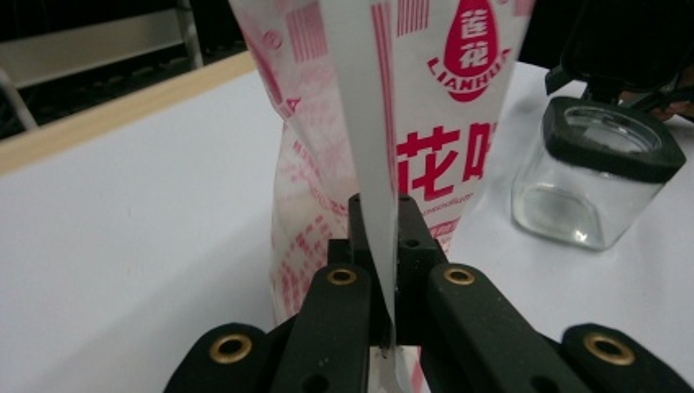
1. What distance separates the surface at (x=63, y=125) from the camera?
38.1cm or so.
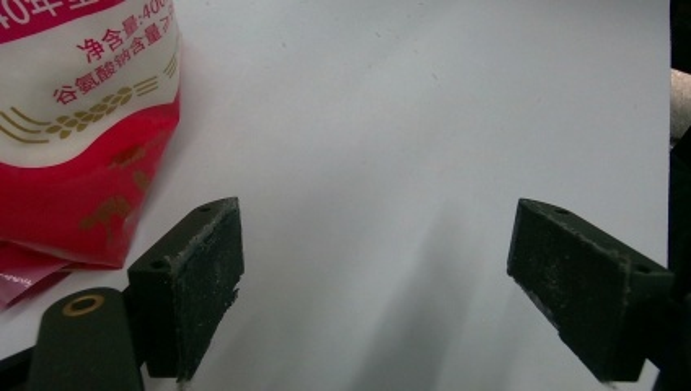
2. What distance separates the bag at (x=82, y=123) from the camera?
9.1cm or so.
